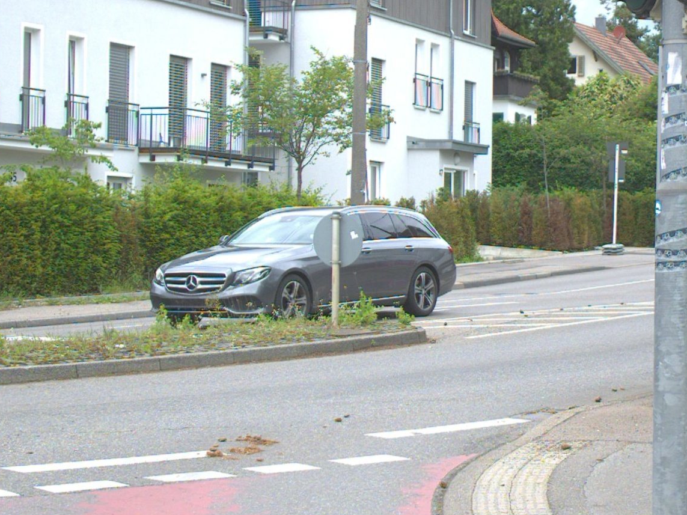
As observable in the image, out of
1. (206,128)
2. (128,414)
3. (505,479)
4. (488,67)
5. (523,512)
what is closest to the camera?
(523,512)

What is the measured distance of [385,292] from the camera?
25797 mm

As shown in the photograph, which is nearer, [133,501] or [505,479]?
[133,501]

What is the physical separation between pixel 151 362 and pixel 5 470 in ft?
20.9

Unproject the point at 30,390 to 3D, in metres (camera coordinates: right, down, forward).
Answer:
(-2.55, 1.08, 16.80)

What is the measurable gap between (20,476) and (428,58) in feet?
171

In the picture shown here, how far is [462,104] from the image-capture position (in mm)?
65547

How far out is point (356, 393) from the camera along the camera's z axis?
16745 millimetres

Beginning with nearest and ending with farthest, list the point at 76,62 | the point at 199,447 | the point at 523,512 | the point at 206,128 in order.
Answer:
the point at 523,512 → the point at 199,447 → the point at 76,62 → the point at 206,128

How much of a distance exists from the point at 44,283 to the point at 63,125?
7078 mm

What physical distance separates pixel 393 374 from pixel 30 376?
328cm

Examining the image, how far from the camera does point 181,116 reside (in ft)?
164

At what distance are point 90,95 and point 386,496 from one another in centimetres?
3627

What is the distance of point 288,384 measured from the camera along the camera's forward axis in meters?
17.5

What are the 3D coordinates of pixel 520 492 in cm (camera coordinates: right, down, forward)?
(98, 129, 1136)

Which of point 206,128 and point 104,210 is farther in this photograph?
point 206,128

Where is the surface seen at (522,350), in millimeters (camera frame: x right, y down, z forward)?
(1878, 964, 21614)

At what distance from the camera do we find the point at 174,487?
11.3 m

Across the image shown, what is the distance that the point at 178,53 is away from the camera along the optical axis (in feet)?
163

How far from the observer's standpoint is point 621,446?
13.1 metres

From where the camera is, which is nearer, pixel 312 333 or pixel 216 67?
pixel 312 333

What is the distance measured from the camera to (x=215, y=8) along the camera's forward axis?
51.5 meters

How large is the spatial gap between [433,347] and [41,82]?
24352mm
